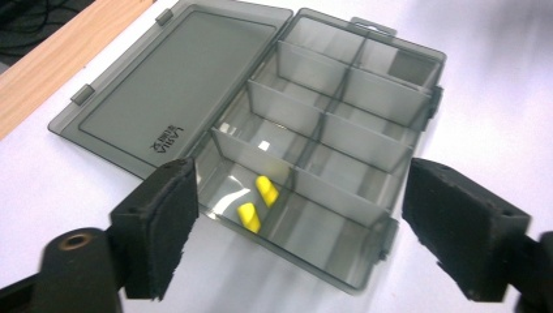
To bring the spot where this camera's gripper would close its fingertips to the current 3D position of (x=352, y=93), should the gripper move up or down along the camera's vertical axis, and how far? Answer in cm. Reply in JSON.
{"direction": "up", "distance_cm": 6.1}

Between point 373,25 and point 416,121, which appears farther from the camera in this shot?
point 373,25

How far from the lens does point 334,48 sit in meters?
0.266

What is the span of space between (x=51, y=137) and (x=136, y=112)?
74 millimetres

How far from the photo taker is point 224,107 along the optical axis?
205 millimetres

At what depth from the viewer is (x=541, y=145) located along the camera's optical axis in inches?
9.32

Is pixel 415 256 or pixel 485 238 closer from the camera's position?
pixel 485 238

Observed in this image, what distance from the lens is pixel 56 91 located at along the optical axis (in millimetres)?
268

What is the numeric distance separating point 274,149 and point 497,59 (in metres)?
0.244

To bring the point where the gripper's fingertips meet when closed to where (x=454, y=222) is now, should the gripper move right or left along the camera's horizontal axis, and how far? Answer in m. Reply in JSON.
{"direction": "right", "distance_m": 0.037}

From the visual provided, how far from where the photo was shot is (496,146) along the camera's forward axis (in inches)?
9.31

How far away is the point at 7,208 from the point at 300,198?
22.5 cm

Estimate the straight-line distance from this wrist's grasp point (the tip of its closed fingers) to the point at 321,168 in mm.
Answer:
115

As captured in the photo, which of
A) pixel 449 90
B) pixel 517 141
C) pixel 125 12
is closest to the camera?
pixel 517 141

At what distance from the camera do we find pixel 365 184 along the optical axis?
220 millimetres

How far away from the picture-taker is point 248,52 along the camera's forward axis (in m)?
0.279

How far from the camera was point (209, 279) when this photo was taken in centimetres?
19.2

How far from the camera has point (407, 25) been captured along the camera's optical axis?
0.303 metres

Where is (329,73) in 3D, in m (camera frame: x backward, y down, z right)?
(-0.236, -0.069, 0.044)

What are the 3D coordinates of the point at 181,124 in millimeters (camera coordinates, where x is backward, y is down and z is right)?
(-243, -28, -81)

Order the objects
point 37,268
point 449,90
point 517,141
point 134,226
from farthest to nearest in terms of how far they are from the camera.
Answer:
point 449,90
point 517,141
point 37,268
point 134,226

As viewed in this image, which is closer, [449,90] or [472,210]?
[472,210]

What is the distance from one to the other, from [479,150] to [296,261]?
18.7cm

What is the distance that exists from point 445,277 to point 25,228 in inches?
11.95

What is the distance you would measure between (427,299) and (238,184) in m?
0.153

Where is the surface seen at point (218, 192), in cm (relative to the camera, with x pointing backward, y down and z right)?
(-21.7, 2.7, -4.5)

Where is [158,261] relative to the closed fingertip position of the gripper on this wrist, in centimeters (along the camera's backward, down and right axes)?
(4.7, 1.7, -3.8)
